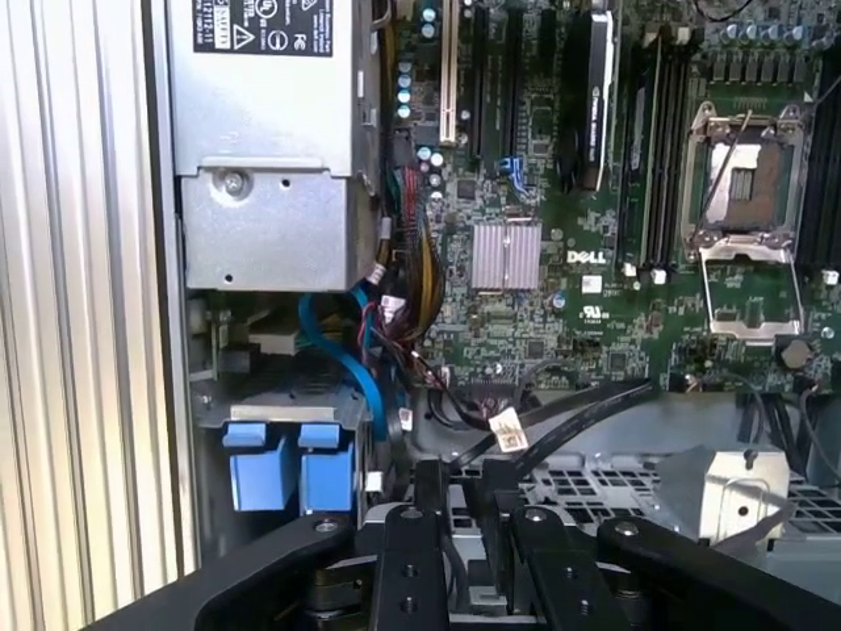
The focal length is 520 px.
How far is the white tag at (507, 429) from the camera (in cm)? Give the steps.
Physical size ≈ 1.8 cm
Edge pixels: (500, 413), (516, 449)
Size in the image = √((516 - 500)² + (449 - 413)²) = 39 px
Depth = focal length · physical size / size in the image = 520 · 1.8 / 39 = 24.0 cm
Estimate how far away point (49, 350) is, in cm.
37.1
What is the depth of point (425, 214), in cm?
26.7
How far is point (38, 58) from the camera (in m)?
0.340
